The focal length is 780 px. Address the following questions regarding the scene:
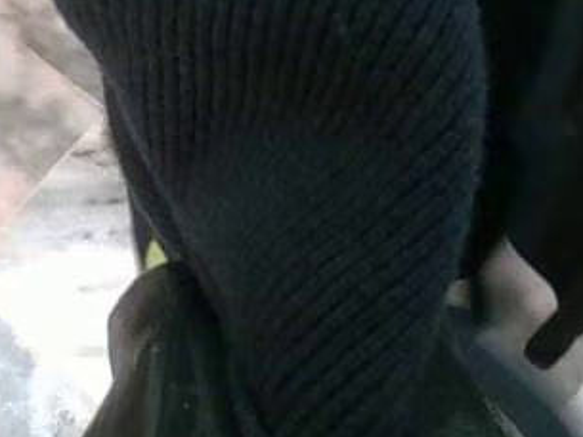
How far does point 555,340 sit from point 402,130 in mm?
727

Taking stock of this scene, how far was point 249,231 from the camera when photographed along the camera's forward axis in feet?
0.213

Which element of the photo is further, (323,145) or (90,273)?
(90,273)

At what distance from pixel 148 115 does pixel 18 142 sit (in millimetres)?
957

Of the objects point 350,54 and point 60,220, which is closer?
point 350,54

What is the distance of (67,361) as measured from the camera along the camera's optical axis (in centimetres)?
79.8

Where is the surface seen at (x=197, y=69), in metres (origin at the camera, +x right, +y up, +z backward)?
(-0.008, 0.012, -0.064)

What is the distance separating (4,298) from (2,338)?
4.9 centimetres

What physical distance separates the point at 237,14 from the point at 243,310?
24 mm

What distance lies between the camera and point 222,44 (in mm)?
62

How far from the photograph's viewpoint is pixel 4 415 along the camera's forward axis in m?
0.764

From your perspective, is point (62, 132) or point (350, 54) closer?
point (350, 54)

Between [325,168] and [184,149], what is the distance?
14 mm

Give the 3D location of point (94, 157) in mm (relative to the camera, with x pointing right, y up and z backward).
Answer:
(-247, 76, -951)

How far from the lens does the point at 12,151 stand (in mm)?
951

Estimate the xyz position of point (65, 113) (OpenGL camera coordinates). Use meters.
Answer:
(-0.296, 0.137, -0.992)

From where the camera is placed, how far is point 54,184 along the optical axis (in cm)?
92.5

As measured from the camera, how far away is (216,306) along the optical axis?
69 mm

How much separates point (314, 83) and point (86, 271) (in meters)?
0.834

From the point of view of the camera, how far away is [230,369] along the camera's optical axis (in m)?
0.065

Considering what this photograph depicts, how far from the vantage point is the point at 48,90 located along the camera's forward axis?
1.016 m
